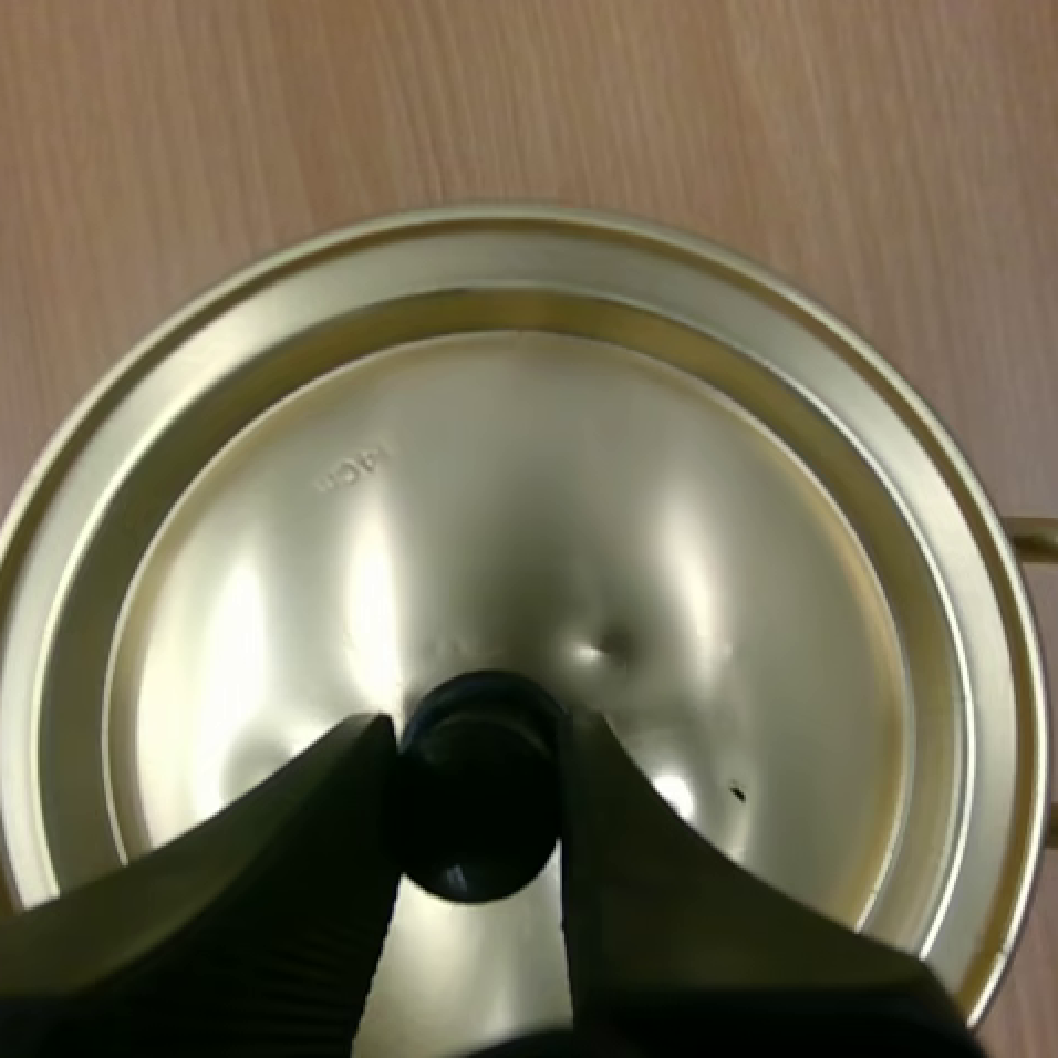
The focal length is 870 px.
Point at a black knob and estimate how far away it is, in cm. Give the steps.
Pixel: (479, 760)
Opposite edges: (475, 904), (481, 674)
Apparent size = √((481 - 475)² + (904 - 674)²) = 230 px
Real size ≈ 3.3 cm
Distance = focal length × real size / apparent size = 870 × 3.3 / 230 = 12.5 cm
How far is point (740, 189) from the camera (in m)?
0.217
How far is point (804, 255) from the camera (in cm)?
21.6
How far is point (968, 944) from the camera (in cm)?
13.2
